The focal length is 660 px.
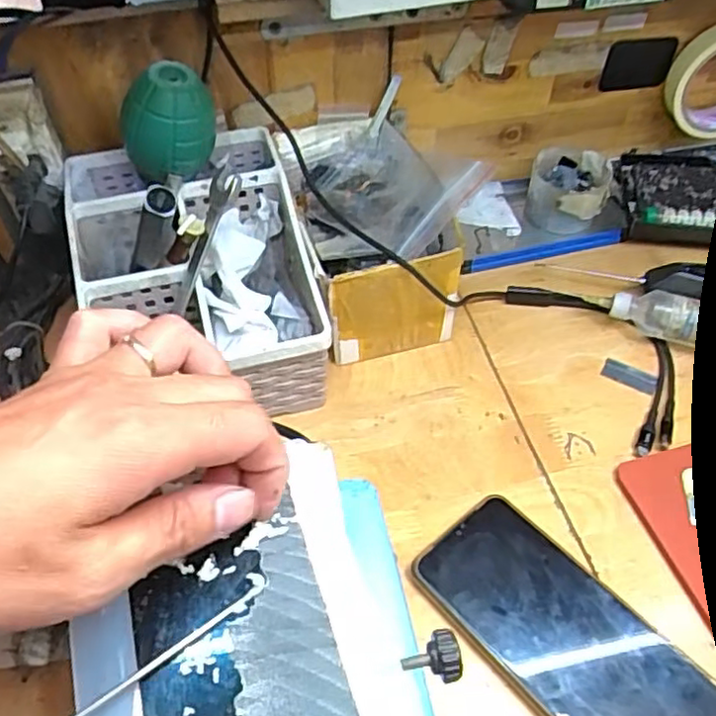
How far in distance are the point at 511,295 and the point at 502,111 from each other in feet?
0.530

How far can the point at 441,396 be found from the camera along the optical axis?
0.474 meters

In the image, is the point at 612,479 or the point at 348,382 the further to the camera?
the point at 348,382

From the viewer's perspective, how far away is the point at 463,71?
1.703ft

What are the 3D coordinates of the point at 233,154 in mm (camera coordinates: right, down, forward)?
(-97, -160, 521)

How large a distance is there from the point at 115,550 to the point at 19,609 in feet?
0.101

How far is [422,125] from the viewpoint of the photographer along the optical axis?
560 mm

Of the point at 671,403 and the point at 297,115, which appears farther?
the point at 297,115

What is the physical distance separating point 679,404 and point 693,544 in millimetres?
101

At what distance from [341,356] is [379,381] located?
3.3cm

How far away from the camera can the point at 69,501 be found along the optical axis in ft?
0.665

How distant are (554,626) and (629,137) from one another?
439 millimetres

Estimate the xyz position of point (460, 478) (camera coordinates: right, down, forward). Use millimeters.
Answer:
(66, 78, 430)

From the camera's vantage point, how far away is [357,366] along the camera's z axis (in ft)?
1.628

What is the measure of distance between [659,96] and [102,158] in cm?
45.9

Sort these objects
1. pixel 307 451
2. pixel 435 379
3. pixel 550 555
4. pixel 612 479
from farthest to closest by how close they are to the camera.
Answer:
pixel 435 379, pixel 612 479, pixel 550 555, pixel 307 451

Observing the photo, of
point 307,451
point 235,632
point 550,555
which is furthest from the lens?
point 550,555

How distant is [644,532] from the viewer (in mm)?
400

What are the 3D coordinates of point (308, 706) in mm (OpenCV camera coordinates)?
(-17, 117, 222)

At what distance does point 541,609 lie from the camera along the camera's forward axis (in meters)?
0.364

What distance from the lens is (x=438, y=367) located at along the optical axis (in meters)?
0.492

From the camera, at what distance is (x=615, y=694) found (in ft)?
1.090

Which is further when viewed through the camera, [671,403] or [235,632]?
[671,403]
